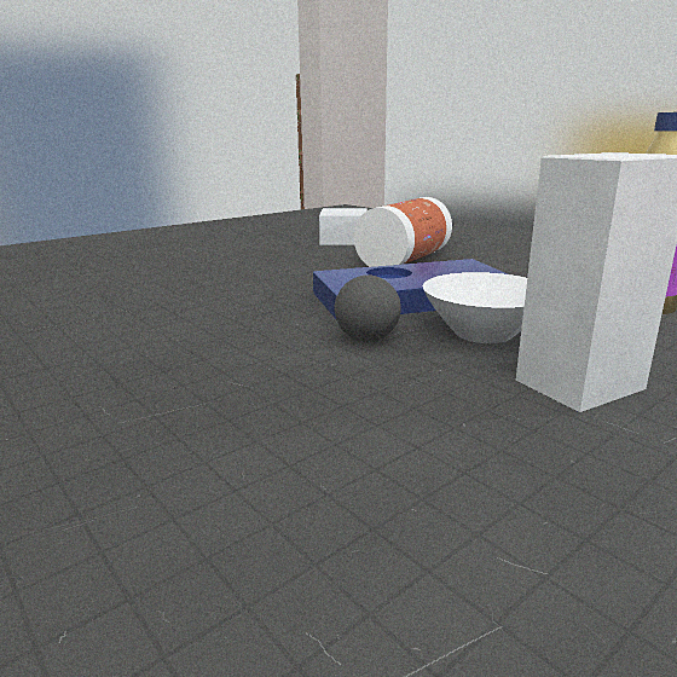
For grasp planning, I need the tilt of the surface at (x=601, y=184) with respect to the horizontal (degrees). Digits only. 90
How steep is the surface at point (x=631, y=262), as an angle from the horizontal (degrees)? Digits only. 90
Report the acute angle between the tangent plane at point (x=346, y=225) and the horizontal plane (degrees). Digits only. 90
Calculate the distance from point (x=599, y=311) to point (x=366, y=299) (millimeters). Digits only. 145
